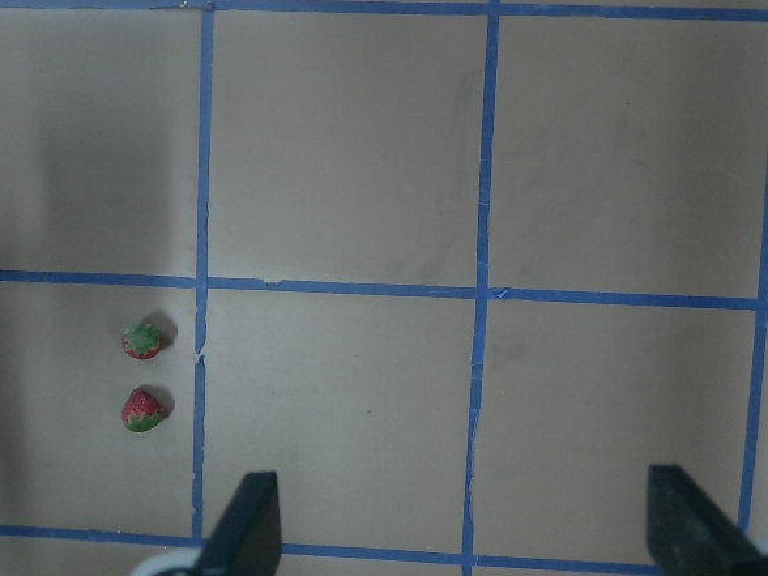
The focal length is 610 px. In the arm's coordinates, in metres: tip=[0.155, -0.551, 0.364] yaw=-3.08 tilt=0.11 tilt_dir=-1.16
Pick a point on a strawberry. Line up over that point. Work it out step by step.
Strawberry: pixel (143, 412)
Going straight down, the gripper lands at: (448, 329)
Error right in the image ≈ -0.261 m
Error up in the image ≈ -0.064 m
Image right, in the arm's axes = (cos(yaw), sin(yaw)) = (cos(-3.08), sin(-3.08)) = (-0.998, -0.062)
Image up, in the arm's axes = (-sin(yaw), cos(yaw)) = (0.062, -0.998)
Move = error right × image right + error up × image up = -0.261 × (-0.998, -0.062) + (-0.064) × (0.062, -0.998) = (0.257, 0.080) m
New position = tip + move = (0.155, -0.551) + (0.257, 0.080) = (0.412, -0.471) m
Length of the move = √(0.257² + 0.080²) = 0.269 m
Lined up already (within 0.02 m)? 0.269 ≥ 0.02, so no
